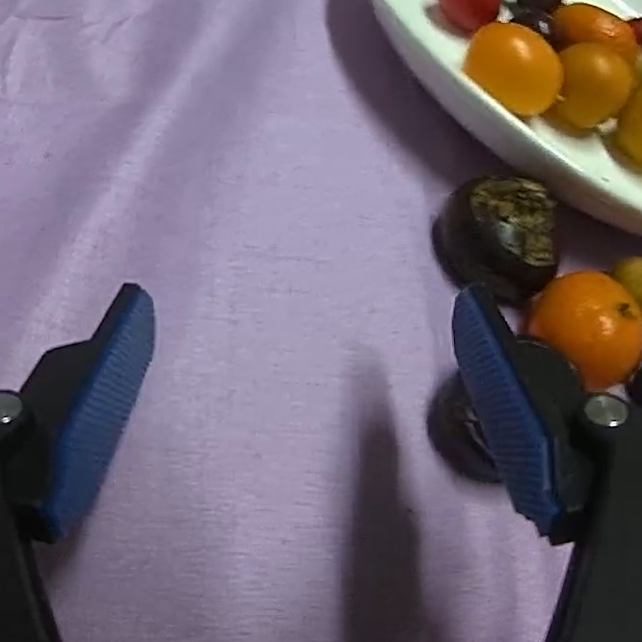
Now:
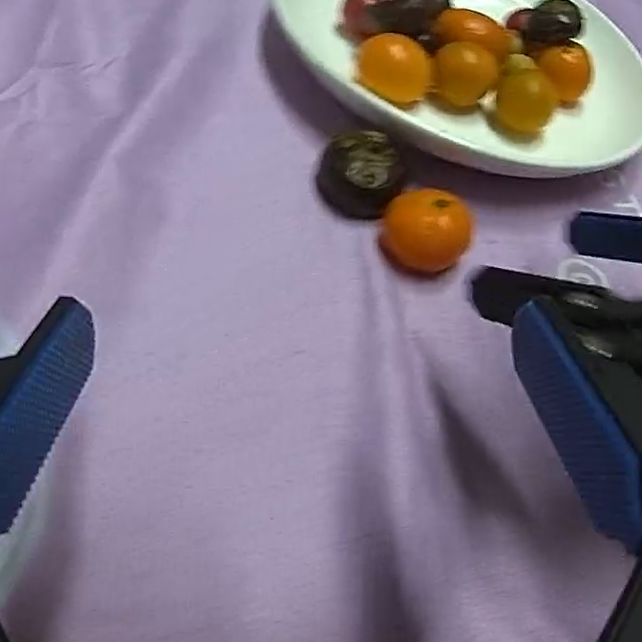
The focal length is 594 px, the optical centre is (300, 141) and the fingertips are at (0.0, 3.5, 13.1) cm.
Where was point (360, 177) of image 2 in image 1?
[519, 246]
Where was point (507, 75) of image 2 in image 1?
[636, 96]
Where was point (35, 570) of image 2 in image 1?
out of view
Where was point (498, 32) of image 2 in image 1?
[630, 41]
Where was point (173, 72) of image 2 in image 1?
[212, 46]
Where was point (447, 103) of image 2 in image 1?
[566, 121]
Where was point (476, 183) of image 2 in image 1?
[602, 239]
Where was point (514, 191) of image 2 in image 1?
out of view
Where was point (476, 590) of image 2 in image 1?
out of view
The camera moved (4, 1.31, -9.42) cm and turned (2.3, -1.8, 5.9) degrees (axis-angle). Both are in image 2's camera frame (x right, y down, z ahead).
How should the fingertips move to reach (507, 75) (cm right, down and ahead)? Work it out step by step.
Same point in image 1: (636, 96)
Lens distortion: too large to triangulate
Estimated depth ≈ 31.2 cm
Right of the camera ≈ 11.4 cm
Down from the camera ≈ -3.6 cm
From the fingertips = (right, down, depth) - fingertips = (11.4, -3.6, 31.2) - (0.0, 3.5, 13.1) = (11.4, -7.1, 18.1) cm
If I closed now, would that point be between the fingertips? no
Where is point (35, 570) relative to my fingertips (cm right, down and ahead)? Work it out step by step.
Same point in image 1: out of view, so can't triangulate
Estimated depth ≈ 13.4 cm
Right of the camera ≈ -8.2 cm
Down from the camera ≈ 13.3 cm
From the fingertips = (right, down, depth) - fingertips = (-8.2, 13.3, 13.4) - (0.0, 3.5, 13.1) = (-8.2, 9.8, 0.3) cm
If I closed now, would that point be between the fingertips? no
